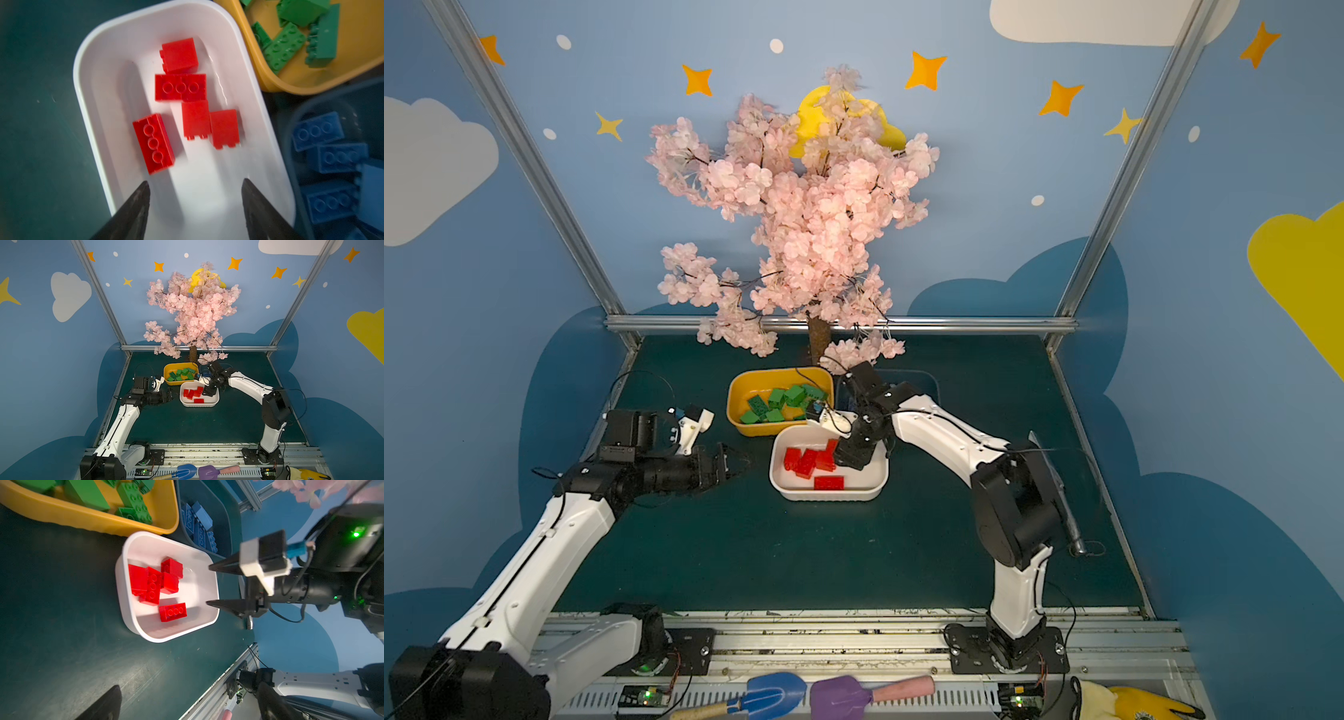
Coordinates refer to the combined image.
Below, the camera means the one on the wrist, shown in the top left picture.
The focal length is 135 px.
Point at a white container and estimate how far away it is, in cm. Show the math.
Pixel: (87, 87)
Opposite edges: (93, 155), (264, 103)
Apparent span = √((264 − 93)² + (155 − 103)²) = 179 px
Real span ≈ 16.2 cm
Distance = focal length × real span ÷ apparent span = 135 × 16.2 ÷ 179 = 12.2 cm
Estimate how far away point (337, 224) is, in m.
0.175
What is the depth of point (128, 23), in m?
0.123
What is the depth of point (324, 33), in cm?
16.8
